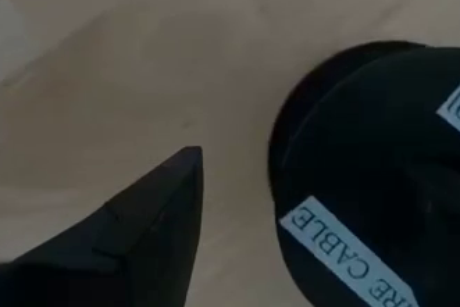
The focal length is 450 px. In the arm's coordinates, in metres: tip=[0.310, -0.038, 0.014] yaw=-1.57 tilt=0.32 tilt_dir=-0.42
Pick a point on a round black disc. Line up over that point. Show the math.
Round black disc: at (366, 147)
Spot straight below the gripper: (291, 167)
Offset right in the image: about 0.011 m
Offset up in the image: about 0.008 m
Image right, in the arm's axes = (cos(yaw), sin(yaw)) = (cos(-1.57), sin(-1.57)) = (0.001, -1.000)
Image up, in the arm's axes = (-sin(yaw), cos(yaw)) = (1.000, 0.001)
Move = offset right * image right + offset up * image up = 0.011 * (0.001, -1.000) + 0.008 * (1.000, 0.001) = (0.008, -0.011) m
Target = tip + move = (0.310, -0.038) + (0.008, -0.011) = (0.318, -0.049) m
Distance to move = sqrt(0.008^2 + (-0.011)^2) = 0.014 m
Lined up before the move (within 0.02 m)? 0.014 < 0.02, so yes
